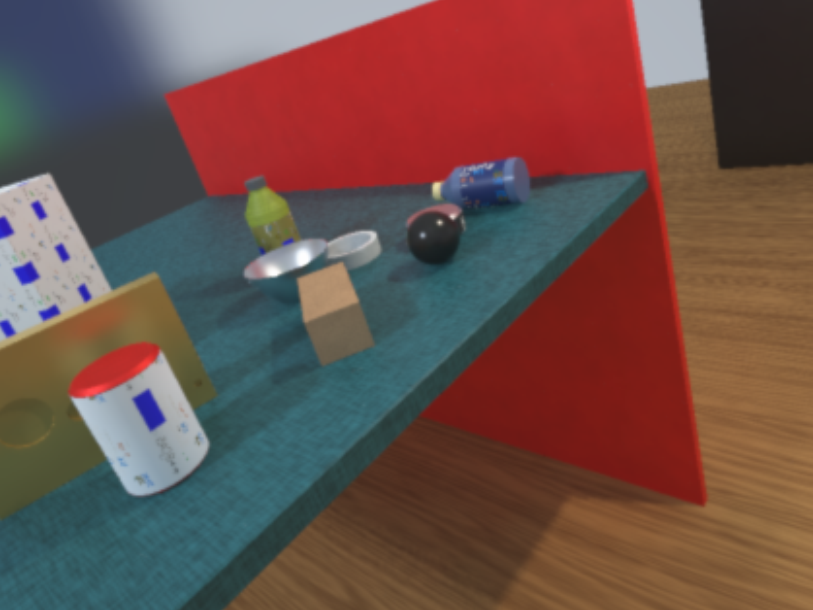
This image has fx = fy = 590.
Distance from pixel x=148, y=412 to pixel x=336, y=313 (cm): 19.5
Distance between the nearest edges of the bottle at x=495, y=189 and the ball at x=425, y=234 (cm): 12.6
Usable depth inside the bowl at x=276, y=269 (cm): 5.0
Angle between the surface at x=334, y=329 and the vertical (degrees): 0
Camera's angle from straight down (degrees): 65
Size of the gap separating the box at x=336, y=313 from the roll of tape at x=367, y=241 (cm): 11.4
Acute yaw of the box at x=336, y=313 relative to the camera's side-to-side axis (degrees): 76
